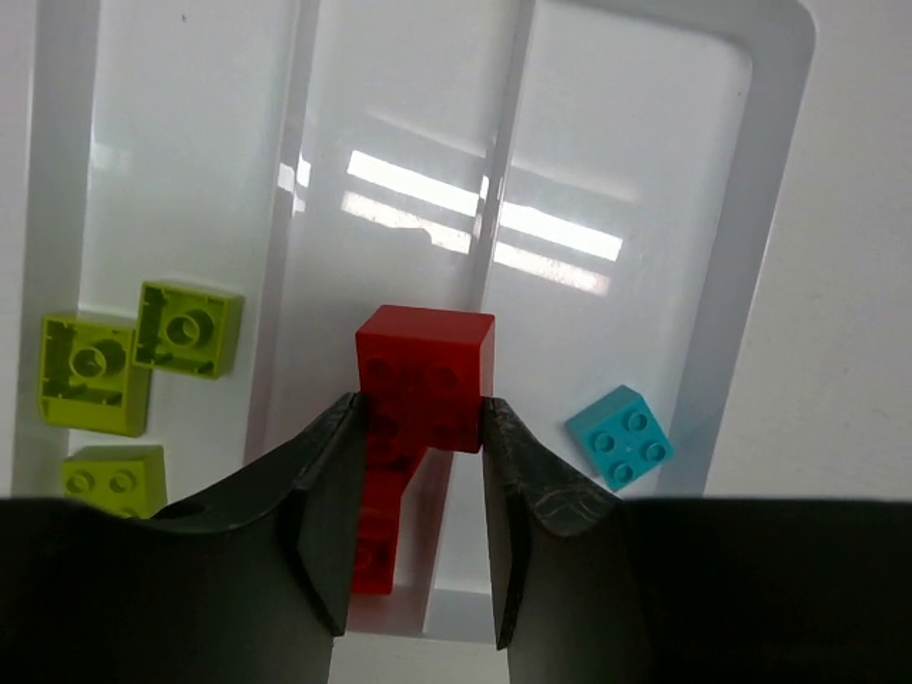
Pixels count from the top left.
Input: Relative to the gripper, how far over to the left or right is the yellow-green brick at (111, 478) (m)? Positive means right.
Output: -0.124
Input: Operator check: the small teal brick at (619, 433) left or right of TCP?
Output: right
